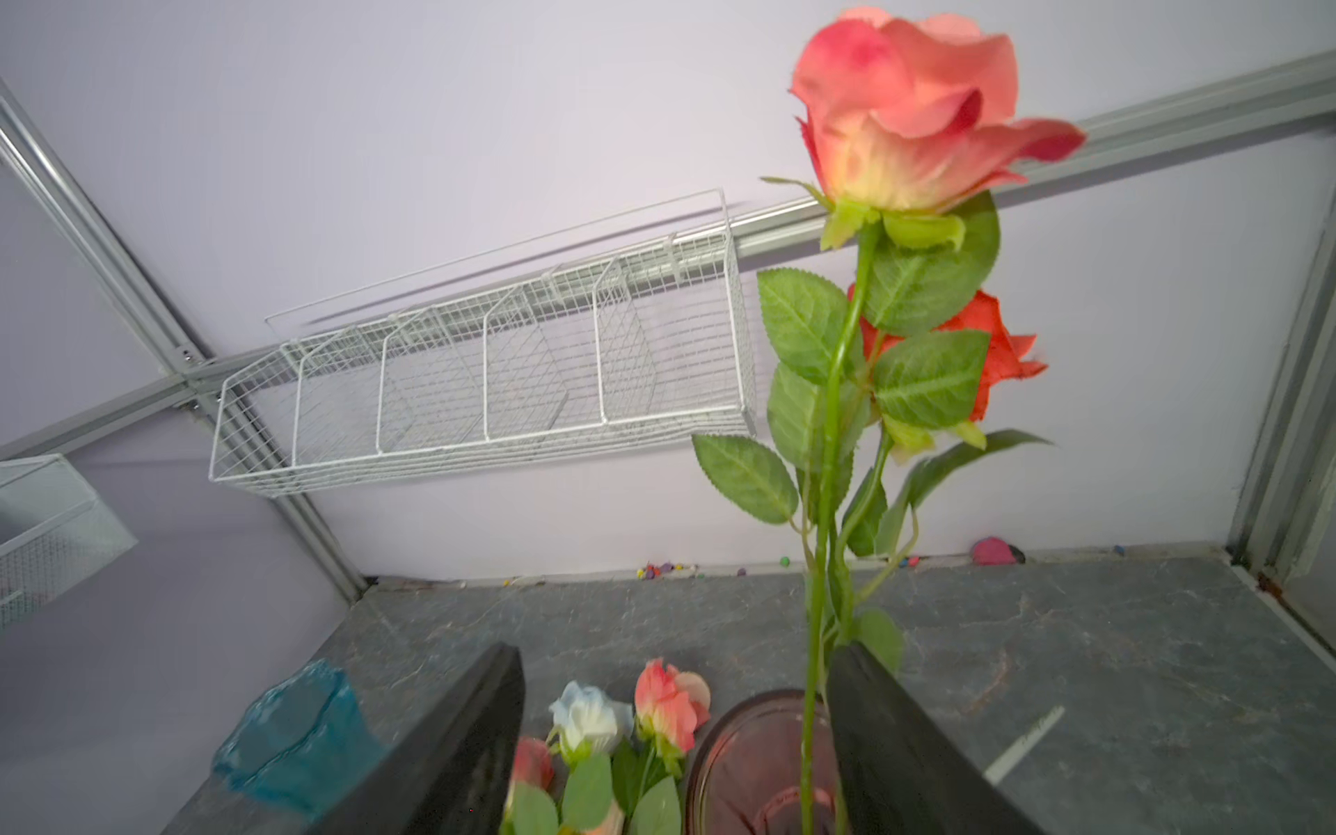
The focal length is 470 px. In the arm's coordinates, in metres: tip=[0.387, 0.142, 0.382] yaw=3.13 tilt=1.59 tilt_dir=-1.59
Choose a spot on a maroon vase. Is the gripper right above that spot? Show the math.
Maroon vase: at (749, 760)
Where the gripper would land: below the picture
Error right in the picture ≈ -0.008 m
Error up in the picture ≈ 0.077 m
Picture right, in the arm's axes = (cos(yaw), sin(yaw)) = (cos(3.13), sin(3.13)) = (-1.000, 0.012)
Picture up, in the arm's axes = (-sin(yaw), cos(yaw)) = (-0.012, -1.000)
Move = error right * picture right + error up * picture up = -0.008 * (-1.000, 0.012) + 0.077 * (-0.012, -1.000) = (0.007, -0.077) m
New position = tip + move = (0.387, 0.142) + (0.007, -0.077) = (0.394, 0.065) m
Length of the move = sqrt(0.007^2 + (-0.077)^2) = 0.077 m
Lined up (within 0.02 m)? 0.077 >= 0.02, so no
